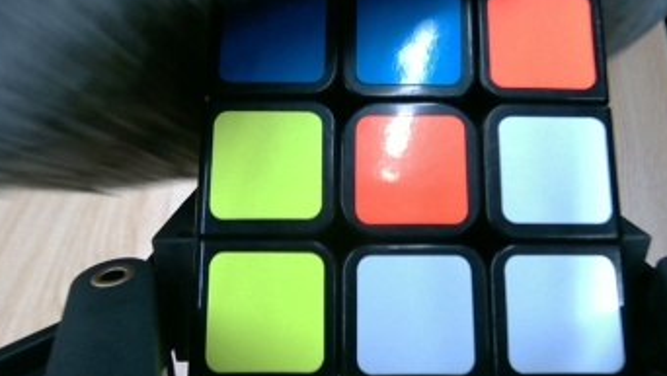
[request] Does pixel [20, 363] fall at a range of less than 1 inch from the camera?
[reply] No.
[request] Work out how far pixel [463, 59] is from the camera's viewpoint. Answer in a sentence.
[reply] The range from the camera to pixel [463, 59] is 2.8 inches.
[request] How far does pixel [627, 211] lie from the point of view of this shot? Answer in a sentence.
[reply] The distance from the camera to pixel [627, 211] is 6.7 inches.
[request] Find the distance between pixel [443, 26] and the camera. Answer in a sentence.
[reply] The depth at pixel [443, 26] is 2.8 inches.
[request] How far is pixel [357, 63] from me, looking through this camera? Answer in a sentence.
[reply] The camera is separated from pixel [357, 63] by 2.8 inches.
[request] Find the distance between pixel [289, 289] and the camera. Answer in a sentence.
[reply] The camera sees pixel [289, 289] at a depth of 2.7 inches.
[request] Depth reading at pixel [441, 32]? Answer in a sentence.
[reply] The camera sees pixel [441, 32] at a depth of 2.8 inches.
